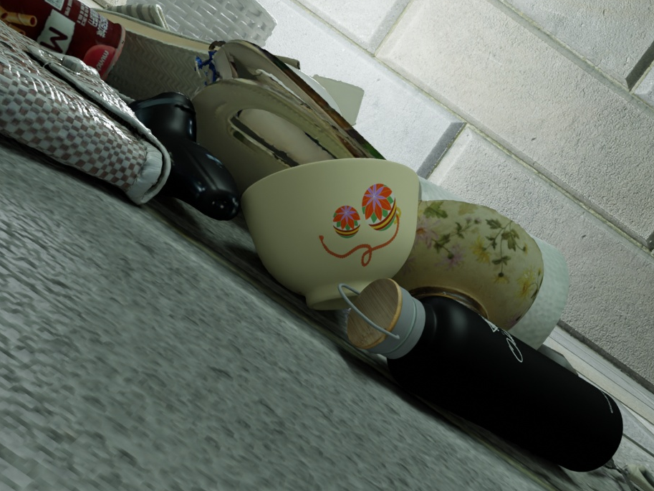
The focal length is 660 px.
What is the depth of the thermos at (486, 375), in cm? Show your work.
Edges: (353, 305), (620, 441)
Real size across the line of sight ≈ 18.9 cm
Apparent size = √((620 − 353)² + (441 − 305)²) = 300 px
Distance = focal length × real size ÷ apparent size = 660 × 18.9 ÷ 300 = 41.6 cm
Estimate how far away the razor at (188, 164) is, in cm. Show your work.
Edges: (151, 97), (219, 220)
Real size across the line of sight ≈ 9.4 cm
Apparent size = √((219 − 151)² + (220 − 97)²) = 141 px
Distance = focal length × real size ÷ apparent size = 660 × 9.4 ÷ 141 = 44.0 cm
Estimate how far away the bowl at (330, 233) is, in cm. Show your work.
Edges: (241, 207), (419, 207)
Real size across the line of sight ≈ 11.5 cm
Apparent size = 419 − 241 = 178 px
Distance = focal length × real size ÷ apparent size = 660 × 11.5 ÷ 178 = 42.6 cm
